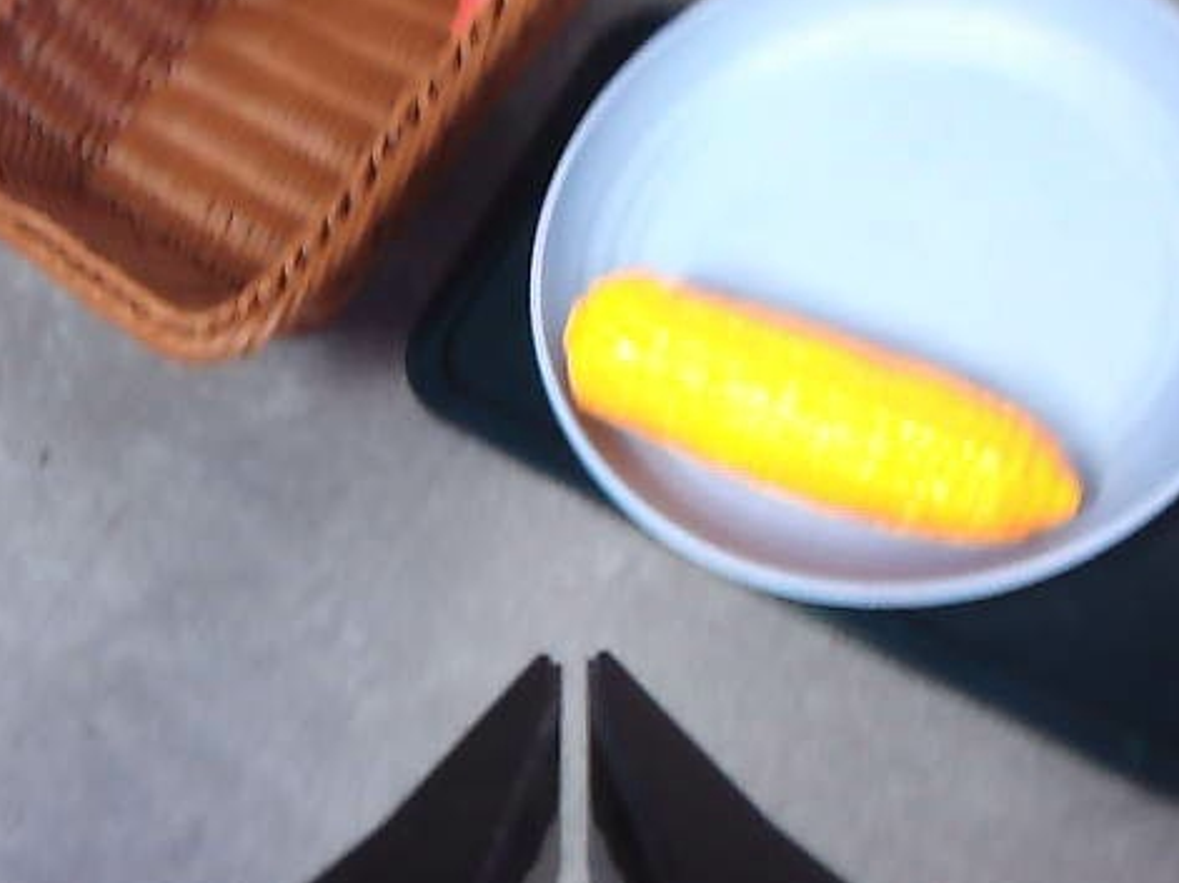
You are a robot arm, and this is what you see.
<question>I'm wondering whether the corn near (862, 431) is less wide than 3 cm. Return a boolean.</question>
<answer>False</answer>
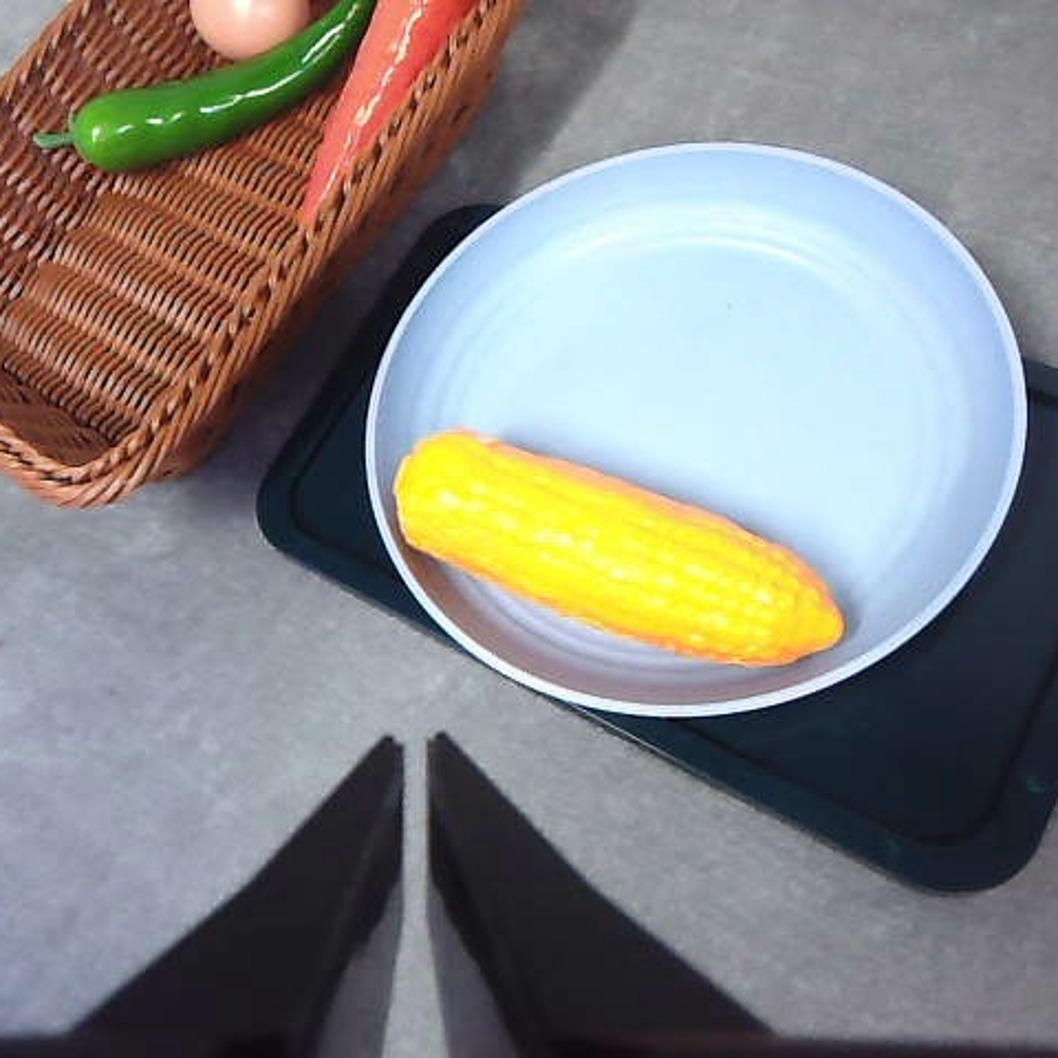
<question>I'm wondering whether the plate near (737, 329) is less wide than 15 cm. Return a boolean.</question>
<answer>False</answer>
